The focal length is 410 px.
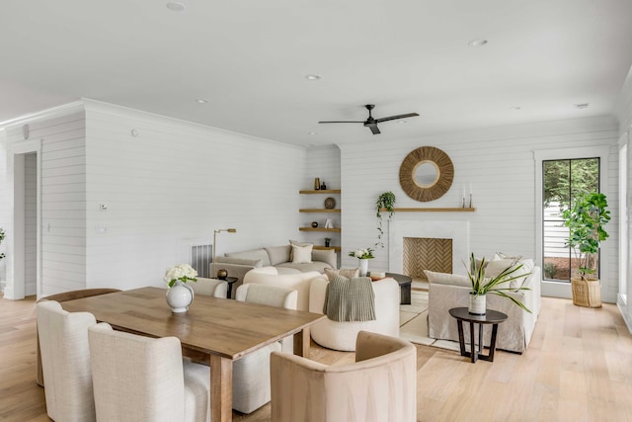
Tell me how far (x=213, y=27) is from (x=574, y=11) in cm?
257

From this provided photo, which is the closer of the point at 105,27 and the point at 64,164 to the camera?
the point at 105,27

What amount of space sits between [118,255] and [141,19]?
345 centimetres

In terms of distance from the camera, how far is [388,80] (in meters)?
4.30

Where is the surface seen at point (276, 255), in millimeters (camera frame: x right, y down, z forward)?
(-715, 794, 7270)

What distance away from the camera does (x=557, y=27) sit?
120 inches

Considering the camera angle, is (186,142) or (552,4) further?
(186,142)

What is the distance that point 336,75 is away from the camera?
414cm

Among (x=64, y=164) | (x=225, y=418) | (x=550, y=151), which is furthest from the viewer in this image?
(x=550, y=151)

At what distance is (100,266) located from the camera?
5195 mm

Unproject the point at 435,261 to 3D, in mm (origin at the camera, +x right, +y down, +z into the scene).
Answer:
(2266, 951, 7684)

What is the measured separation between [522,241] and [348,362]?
4343 millimetres

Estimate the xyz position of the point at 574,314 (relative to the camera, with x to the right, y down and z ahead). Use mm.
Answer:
(3405, 1367, 5363)

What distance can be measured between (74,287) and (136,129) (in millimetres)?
2230

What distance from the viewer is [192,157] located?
21.3 ft

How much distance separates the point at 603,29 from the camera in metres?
3.09

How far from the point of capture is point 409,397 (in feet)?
6.11

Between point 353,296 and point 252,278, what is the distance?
101cm

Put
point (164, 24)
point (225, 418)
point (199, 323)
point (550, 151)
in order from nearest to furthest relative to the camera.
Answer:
point (225, 418) → point (199, 323) → point (164, 24) → point (550, 151)

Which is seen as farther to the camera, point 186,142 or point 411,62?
point 186,142

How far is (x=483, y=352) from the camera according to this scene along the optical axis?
3959 millimetres

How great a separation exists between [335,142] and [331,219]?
1.66m

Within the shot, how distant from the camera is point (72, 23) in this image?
117 inches
